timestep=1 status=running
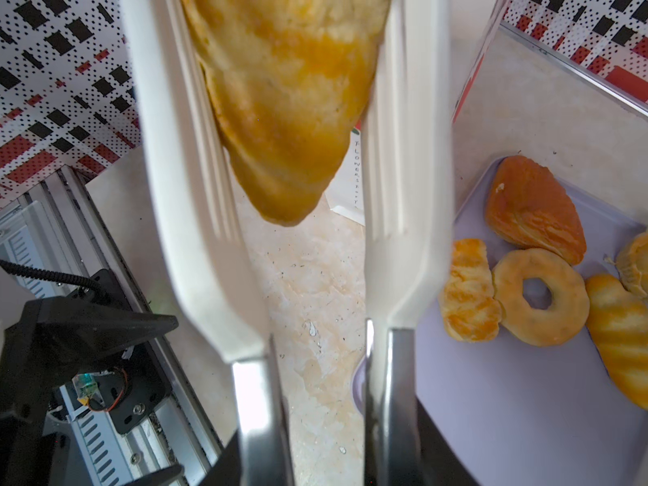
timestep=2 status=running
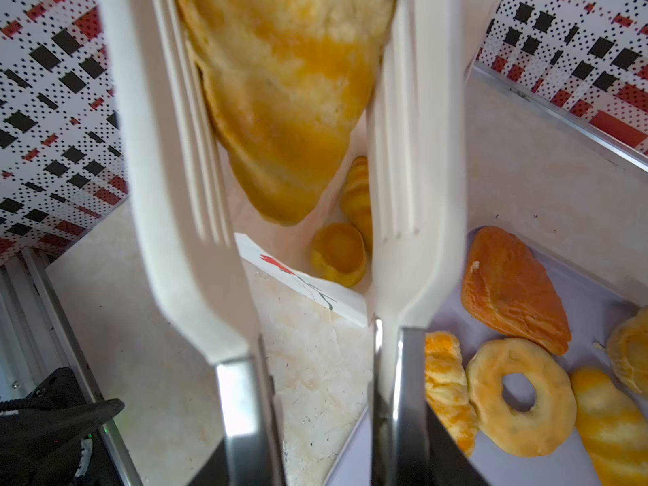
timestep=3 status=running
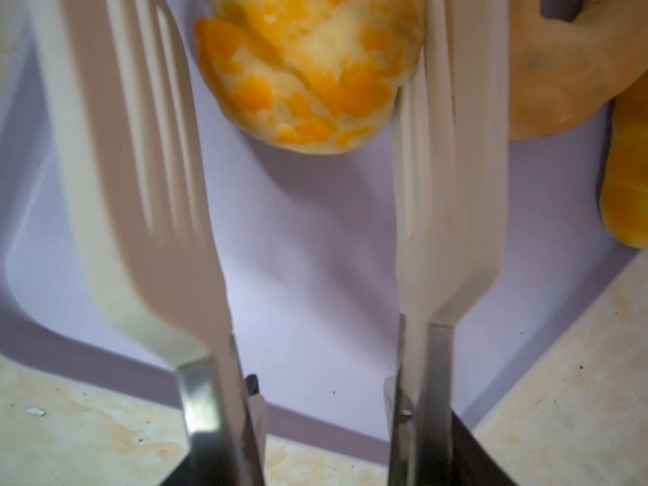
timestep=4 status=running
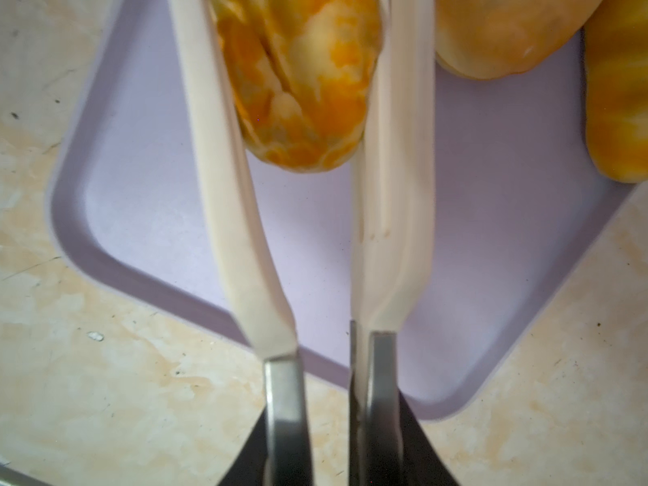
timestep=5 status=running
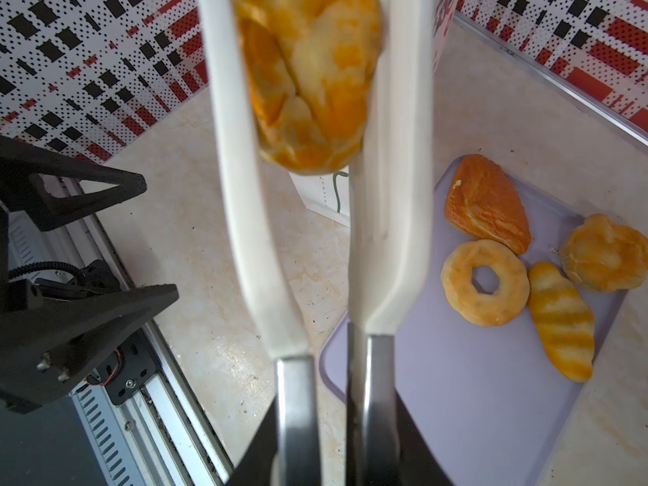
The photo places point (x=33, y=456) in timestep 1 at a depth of 6.8 inches.
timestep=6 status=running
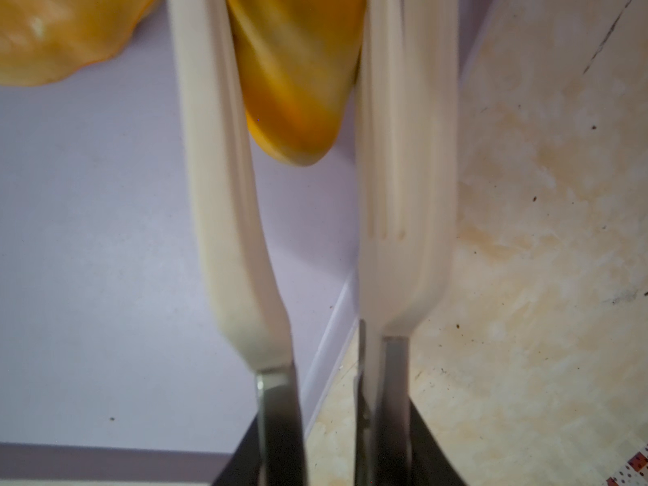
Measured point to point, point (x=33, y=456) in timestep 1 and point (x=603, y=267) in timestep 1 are 21.6 inches apart.
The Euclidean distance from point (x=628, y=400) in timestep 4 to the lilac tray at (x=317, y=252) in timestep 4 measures 12.0 inches.
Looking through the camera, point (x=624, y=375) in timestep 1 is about 10.8 inches away.
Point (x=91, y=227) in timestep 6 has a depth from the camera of 4.2 inches.
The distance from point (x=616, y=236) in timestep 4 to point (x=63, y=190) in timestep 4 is 13.0 inches.
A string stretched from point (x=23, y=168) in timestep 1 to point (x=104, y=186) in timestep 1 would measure 4.7 inches.
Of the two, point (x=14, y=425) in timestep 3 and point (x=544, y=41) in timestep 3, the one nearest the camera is point (x=544, y=41) in timestep 3.
